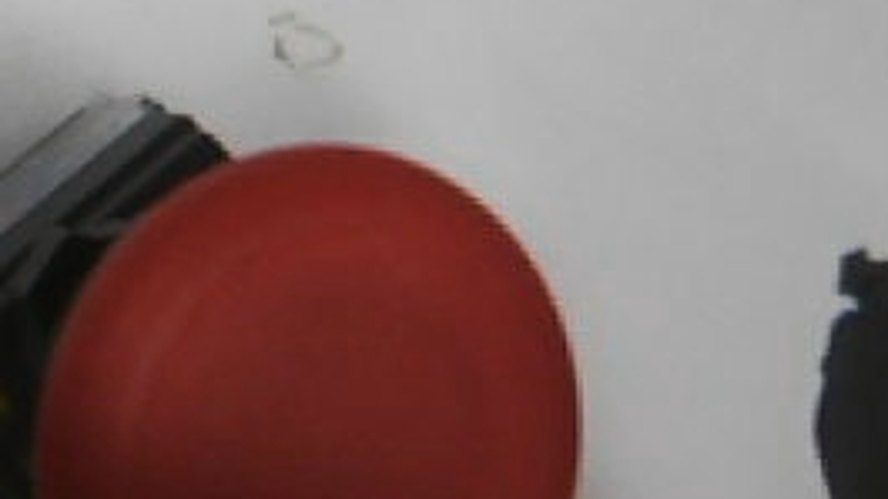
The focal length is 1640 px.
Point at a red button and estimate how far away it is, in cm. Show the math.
Position in the image: (306, 450)
Edge pixels: (38, 443), (578, 443)
Span in the image = 578 - 38 = 540 px
True span ~ 3.8 cm
Distance from the camera = focal length * true span / span in the image = 1640 * 3.8 / 540 = 11.5 cm
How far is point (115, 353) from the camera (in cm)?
10.4
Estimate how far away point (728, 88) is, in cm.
21.5
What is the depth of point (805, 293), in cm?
21.7
